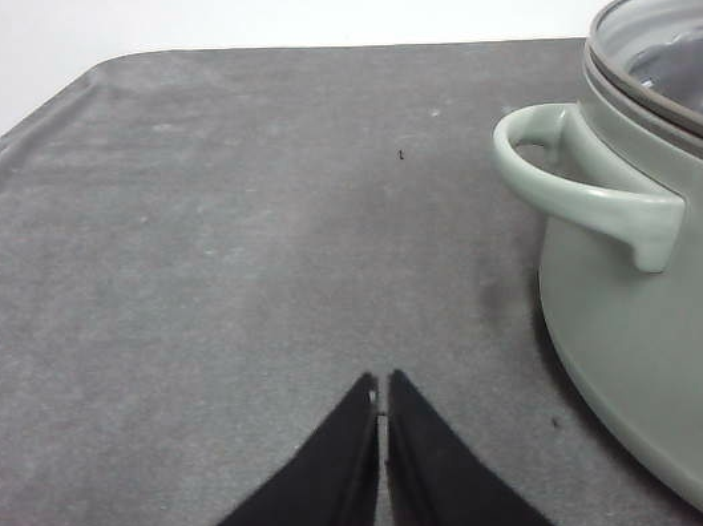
depth from camera for point [338, 469]
Measure in cm. A rough figure will do. Say it as you would aloud.
Answer: Nine centimetres
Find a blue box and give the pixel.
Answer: Can't see any blue box
What's the 3D distance point [233, 173] to point [250, 156] (cm)? A rough figure will do. Say it as you would aloud.
Answer: Three centimetres
Does this frame include the steamer?
Answer: Yes
